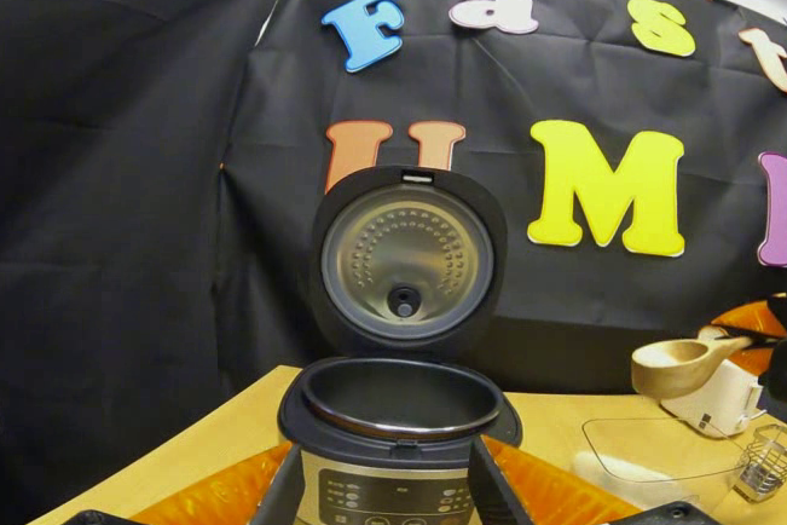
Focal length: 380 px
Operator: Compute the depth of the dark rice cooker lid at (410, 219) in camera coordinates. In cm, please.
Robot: 40.7 cm
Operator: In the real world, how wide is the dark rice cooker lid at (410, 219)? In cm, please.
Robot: 20.9 cm
